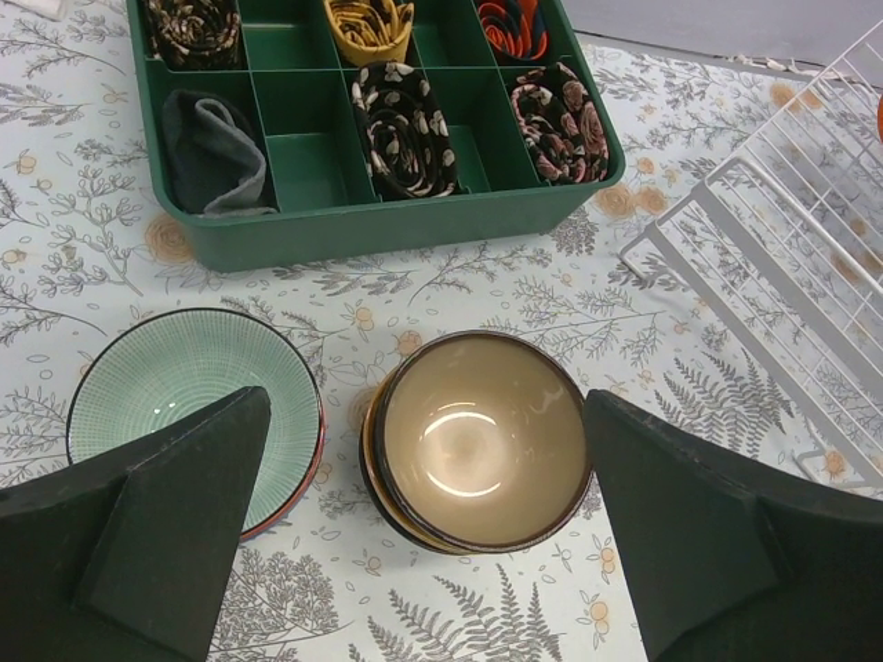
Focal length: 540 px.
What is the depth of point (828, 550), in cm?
5.9
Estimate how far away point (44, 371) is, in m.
0.32
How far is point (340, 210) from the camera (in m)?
0.31
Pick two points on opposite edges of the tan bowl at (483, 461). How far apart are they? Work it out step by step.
True size ≈ 10.9 cm
Opposite edges: (482, 333), (482, 550)
Size in the image = 550 - 333 = 217 px
